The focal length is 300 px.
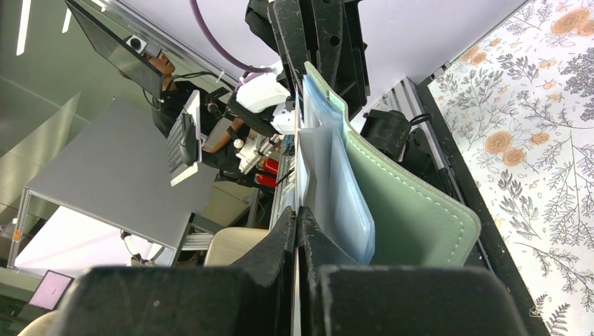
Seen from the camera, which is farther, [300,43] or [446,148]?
[446,148]

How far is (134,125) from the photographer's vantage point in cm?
234.2

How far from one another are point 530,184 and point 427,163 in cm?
16.6

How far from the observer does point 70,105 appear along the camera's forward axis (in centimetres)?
278.8

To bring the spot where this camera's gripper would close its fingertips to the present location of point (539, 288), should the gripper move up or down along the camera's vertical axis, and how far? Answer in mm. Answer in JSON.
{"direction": "down", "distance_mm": 112}

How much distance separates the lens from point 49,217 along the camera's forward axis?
272.1cm

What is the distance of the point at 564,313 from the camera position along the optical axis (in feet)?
1.004

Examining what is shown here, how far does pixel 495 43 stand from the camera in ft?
1.871

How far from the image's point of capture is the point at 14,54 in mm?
2449

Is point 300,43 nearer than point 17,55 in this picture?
Yes

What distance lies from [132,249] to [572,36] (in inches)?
124.63

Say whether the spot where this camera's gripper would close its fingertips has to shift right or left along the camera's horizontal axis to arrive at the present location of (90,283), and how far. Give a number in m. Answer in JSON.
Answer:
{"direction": "left", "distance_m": 0.022}

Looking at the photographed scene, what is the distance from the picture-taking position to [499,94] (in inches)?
19.94

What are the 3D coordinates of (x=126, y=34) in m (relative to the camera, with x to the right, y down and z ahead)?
(-0.413, -0.327, 0.714)

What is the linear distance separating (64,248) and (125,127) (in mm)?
1332

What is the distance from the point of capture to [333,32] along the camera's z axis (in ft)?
0.743

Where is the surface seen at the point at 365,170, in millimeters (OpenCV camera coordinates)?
(28, 0, 128)

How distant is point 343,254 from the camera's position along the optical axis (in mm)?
82

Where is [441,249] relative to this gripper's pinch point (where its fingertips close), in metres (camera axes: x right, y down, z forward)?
(0.054, 0.011, -0.037)

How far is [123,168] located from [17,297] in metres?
2.221

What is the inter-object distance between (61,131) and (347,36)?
3669 millimetres

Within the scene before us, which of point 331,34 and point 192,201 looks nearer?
point 331,34

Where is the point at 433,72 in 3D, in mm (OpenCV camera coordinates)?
(334, -248, 754)

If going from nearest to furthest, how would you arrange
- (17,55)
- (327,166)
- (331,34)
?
1. (327,166)
2. (331,34)
3. (17,55)

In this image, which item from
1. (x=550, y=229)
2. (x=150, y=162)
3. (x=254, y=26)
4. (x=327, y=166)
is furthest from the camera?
(x=150, y=162)

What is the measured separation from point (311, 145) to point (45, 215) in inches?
137.25

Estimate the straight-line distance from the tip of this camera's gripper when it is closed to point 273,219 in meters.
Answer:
0.876
